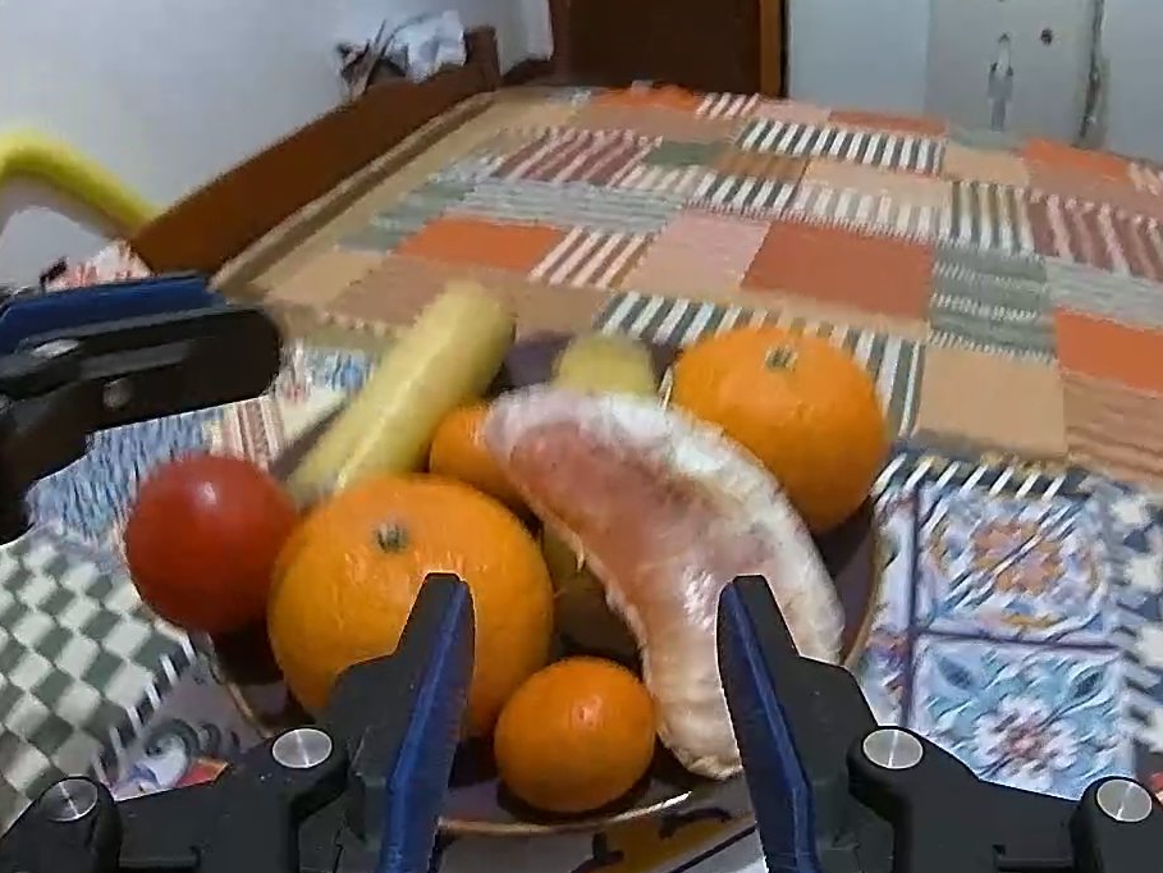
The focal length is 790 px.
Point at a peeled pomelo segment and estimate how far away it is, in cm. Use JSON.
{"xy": [658, 498], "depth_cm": 17.4}
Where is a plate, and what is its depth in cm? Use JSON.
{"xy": [480, 810], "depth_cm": 15.3}
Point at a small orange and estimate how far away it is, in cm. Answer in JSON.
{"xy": [572, 746], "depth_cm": 14.7}
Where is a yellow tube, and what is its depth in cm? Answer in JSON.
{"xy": [32, 158], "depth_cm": 106.9}
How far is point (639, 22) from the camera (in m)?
2.561
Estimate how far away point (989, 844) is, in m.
0.060
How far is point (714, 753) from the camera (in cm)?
14.6
